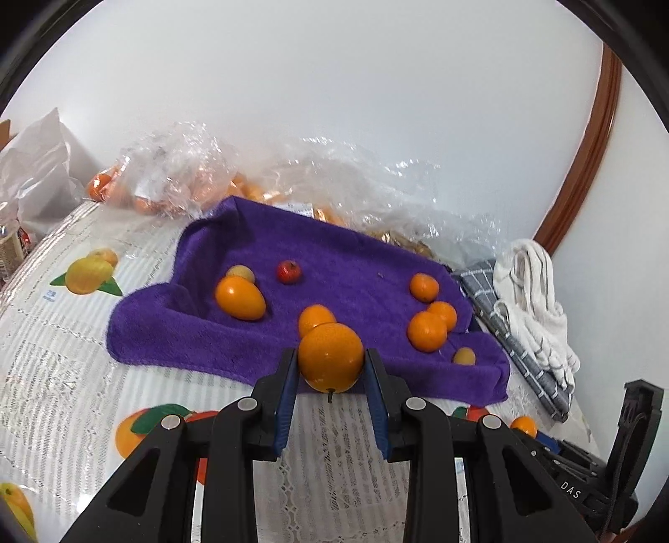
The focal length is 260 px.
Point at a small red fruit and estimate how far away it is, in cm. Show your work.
Pixel: (289, 272)
Endpoints: (276, 272), (302, 272)
Size in pixels = 302 - 276 = 26 px
Actual size ≈ 2.5 cm
Depth = focal length · actual size / size in pixels = 260 · 2.5 / 26 = 25.0 cm
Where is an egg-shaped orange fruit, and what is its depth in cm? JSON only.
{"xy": [240, 299], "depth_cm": 18.5}
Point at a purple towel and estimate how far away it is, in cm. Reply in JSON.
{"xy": [175, 334], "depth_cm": 13.7}
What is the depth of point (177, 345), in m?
0.14
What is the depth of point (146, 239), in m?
0.22
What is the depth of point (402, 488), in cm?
13.6
